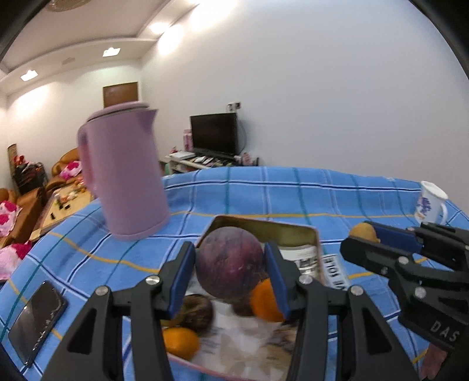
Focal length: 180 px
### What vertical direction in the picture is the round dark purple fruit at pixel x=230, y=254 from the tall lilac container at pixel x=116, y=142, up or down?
down

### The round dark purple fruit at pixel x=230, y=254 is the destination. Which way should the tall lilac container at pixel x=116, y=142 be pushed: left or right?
right

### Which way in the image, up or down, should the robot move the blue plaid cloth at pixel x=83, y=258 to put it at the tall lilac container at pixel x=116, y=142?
up

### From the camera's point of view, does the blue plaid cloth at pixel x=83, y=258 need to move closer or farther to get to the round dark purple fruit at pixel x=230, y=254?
closer

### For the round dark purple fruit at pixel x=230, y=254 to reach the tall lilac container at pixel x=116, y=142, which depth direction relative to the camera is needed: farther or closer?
farther

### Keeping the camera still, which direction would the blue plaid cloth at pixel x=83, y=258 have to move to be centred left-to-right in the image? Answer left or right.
right

